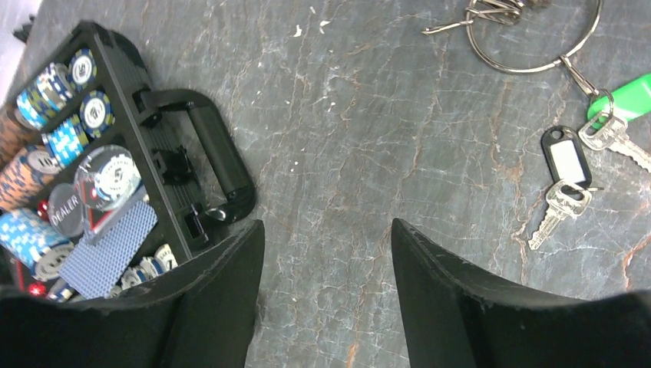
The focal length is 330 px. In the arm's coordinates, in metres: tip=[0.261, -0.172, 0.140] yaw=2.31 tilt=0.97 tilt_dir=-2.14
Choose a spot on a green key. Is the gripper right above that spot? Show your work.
Green key: pixel (631, 96)
Where the gripper would land: (385, 213)
Offset right in the picture ≈ 0.163 m
Offset up in the picture ≈ 0.077 m
Picture right, in the arm's axes = (cos(yaw), sin(yaw)) = (cos(2.31), sin(2.31)) = (-0.674, 0.739)
Picture up, in the arm's axes = (-sin(yaw), cos(yaw)) = (-0.739, -0.674)
Move = offset right × picture right + offset up × picture up = 0.163 × (-0.674, 0.739) + 0.077 × (-0.739, -0.674) = (-0.167, 0.069) m
Target = tip + move = (0.261, -0.172) + (-0.167, 0.069) = (0.094, -0.103) m
Length of the move = √((-0.167)² + 0.069²) = 0.181 m
Lined up (within 0.02 m)? 0.181 ≥ 0.02, so no
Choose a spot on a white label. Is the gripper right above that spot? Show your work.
White label: pixel (563, 152)
Where the gripper would land: (385, 213)
Offset right in the picture ≈ 0.125 m
Offset up in the picture ≈ 0.043 m
Picture right, in the arm's axes = (cos(yaw), sin(yaw)) = (cos(2.31), sin(2.31)) = (-0.674, 0.739)
Picture up, in the arm's axes = (-sin(yaw), cos(yaw)) = (-0.739, -0.674)
Move = offset right × picture right + offset up × picture up = 0.125 × (-0.674, 0.739) + 0.043 × (-0.739, -0.674) = (-0.116, 0.063) m
Target = tip + move = (0.261, -0.172) + (-0.116, 0.063) = (0.145, -0.109) m
Length of the move = √((-0.116)² + 0.063²) = 0.132 m
Lined up (within 0.02 m)? 0.132 ≥ 0.02, so no
